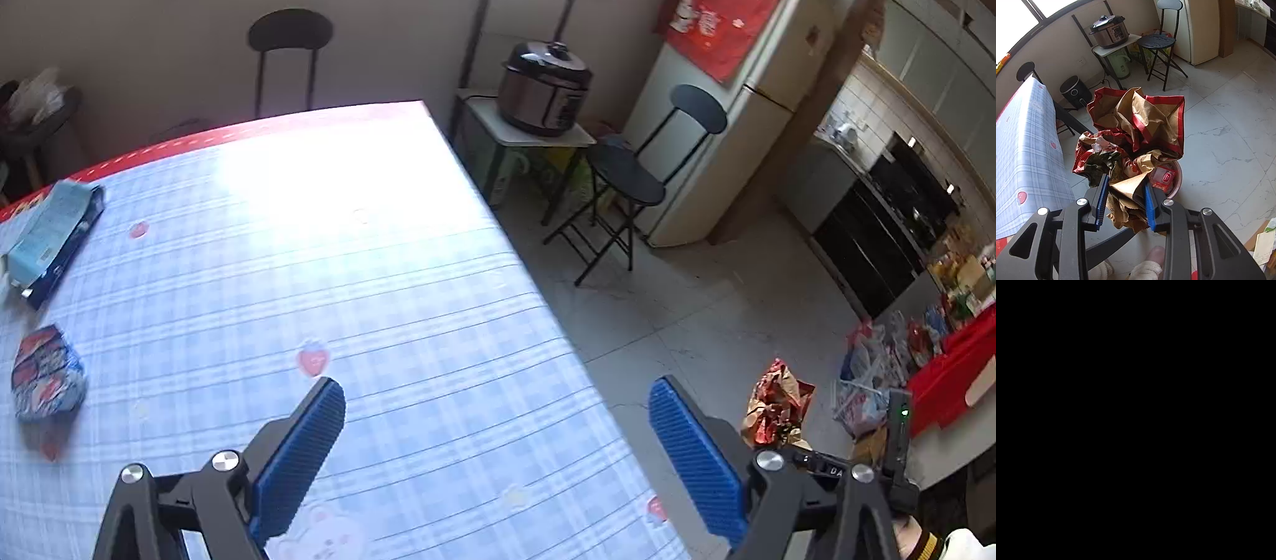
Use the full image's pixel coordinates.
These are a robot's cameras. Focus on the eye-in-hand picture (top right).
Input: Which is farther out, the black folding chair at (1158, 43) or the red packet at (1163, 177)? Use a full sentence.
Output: Of the black folding chair at (1158, 43) and the red packet at (1163, 177), the camera is farther from the black folding chair.
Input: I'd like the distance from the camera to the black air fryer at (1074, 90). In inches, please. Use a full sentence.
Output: The camera depth at the black air fryer at (1074, 90) is 42.3 inches.
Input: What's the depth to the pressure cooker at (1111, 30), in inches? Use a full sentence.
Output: The camera is separated from the pressure cooker at (1111, 30) by 28.0 inches.
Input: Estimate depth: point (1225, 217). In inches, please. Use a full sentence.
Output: Along the camera's viewing axis, point (1225, 217) is 23.0 inches out.
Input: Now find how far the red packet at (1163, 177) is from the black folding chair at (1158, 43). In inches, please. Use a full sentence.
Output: The Euclidean distance from the black folding chair at (1158, 43) to the red packet at (1163, 177) measures 34.4 inches.
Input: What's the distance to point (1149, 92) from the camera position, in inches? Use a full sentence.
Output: Along the camera's viewing axis, point (1149, 92) is 44.0 inches out.
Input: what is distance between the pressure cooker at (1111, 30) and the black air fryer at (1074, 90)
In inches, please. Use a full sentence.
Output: The 3D distance between the pressure cooker at (1111, 30) and the black air fryer at (1074, 90) comes to 25.2 inches.
